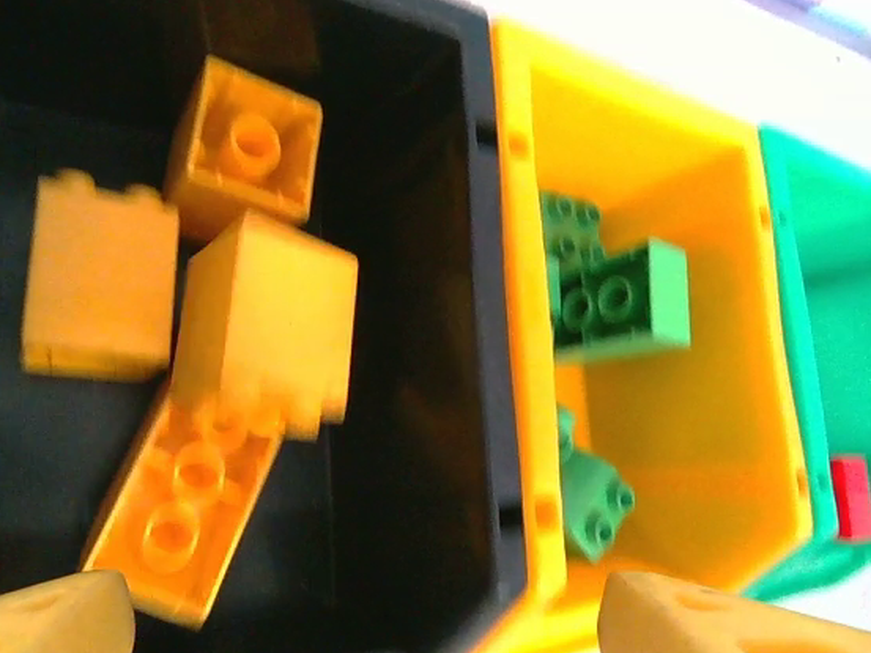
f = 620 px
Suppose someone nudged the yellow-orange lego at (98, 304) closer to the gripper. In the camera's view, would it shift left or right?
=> Right.
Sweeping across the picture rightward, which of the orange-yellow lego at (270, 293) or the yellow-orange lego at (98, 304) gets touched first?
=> The yellow-orange lego.
